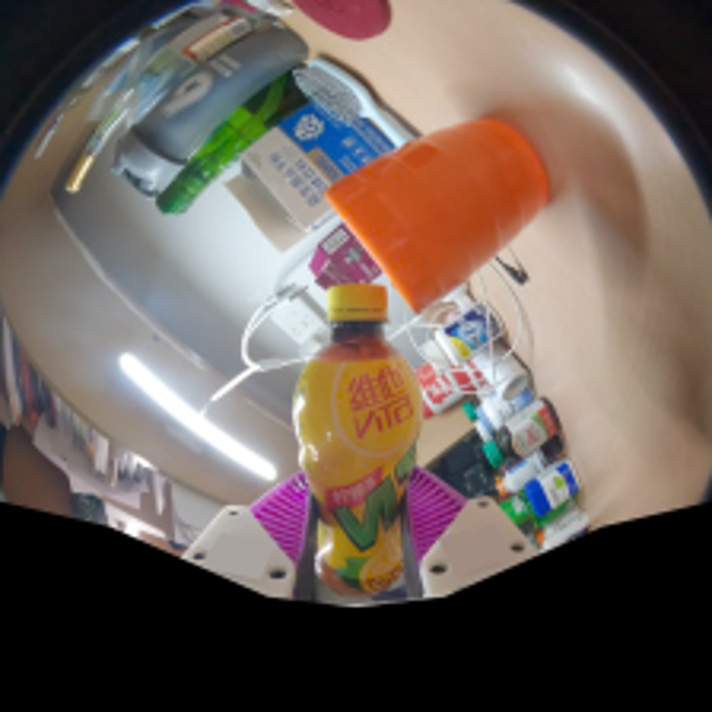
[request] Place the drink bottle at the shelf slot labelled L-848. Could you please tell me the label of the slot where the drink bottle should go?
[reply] Slot L-848
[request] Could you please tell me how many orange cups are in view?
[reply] There is one orange cup in view.
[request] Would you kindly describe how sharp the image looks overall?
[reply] The image looks rather soft and slightly blurry, with strong fisheye distortion.
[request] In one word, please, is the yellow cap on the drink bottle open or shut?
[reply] Shut
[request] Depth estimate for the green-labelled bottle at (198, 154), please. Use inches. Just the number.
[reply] 8.5
